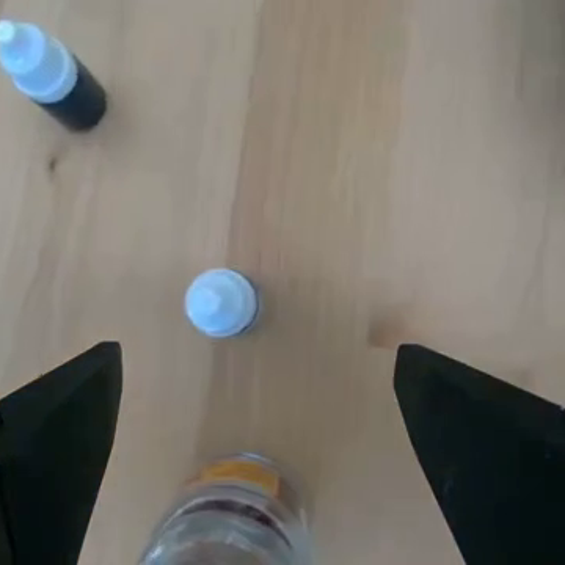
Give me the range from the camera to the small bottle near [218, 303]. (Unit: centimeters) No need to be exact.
around 12 cm
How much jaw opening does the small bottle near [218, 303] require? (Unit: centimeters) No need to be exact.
around 2 cm
